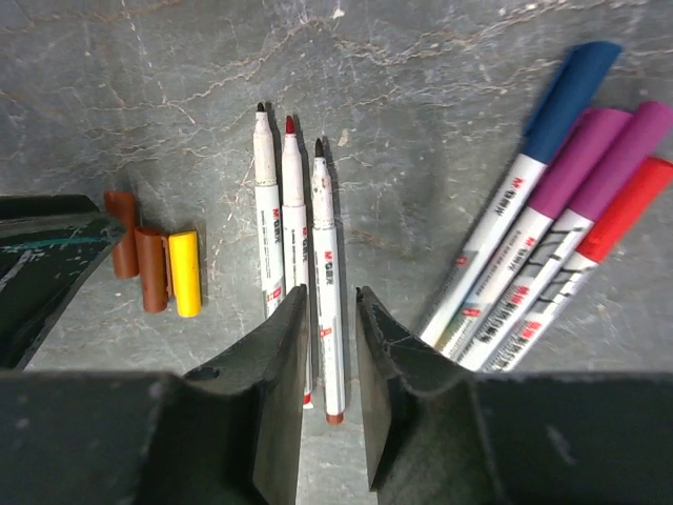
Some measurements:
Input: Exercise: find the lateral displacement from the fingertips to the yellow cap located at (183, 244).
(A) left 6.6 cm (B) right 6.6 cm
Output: (A) left 6.6 cm
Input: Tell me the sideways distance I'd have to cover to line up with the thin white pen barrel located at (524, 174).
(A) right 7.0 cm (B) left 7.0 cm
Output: (A) right 7.0 cm
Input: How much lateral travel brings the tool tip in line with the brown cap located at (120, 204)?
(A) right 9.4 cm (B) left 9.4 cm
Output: (B) left 9.4 cm
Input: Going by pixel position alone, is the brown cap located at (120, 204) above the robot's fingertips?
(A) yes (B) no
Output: (A) yes
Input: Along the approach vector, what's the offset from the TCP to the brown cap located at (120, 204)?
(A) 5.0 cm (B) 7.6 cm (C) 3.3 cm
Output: (A) 5.0 cm
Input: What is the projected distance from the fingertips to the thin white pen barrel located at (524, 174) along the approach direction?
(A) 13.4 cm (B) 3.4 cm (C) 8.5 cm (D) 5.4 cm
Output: (B) 3.4 cm
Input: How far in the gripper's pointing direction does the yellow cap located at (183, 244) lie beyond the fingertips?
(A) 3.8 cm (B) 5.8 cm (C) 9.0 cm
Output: (A) 3.8 cm
